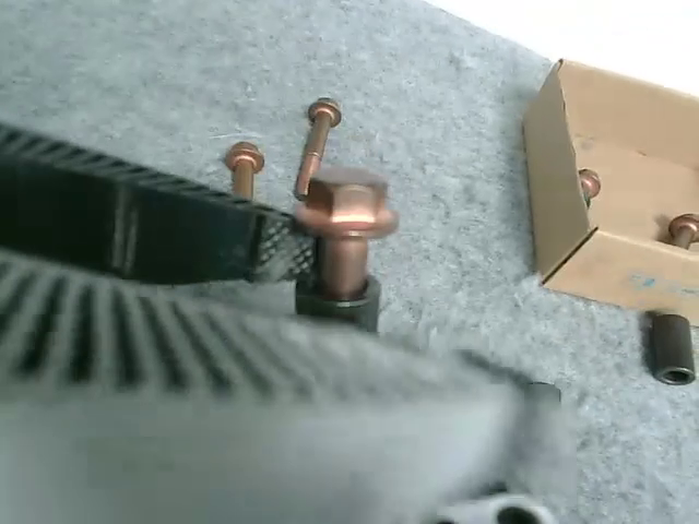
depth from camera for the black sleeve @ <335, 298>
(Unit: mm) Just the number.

100

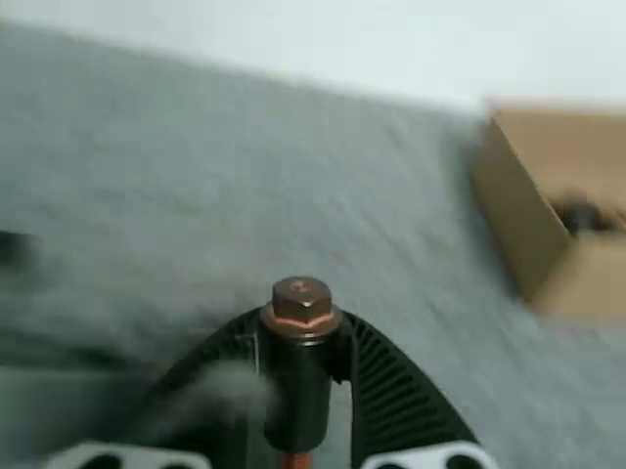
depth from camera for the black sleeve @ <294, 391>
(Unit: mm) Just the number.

111

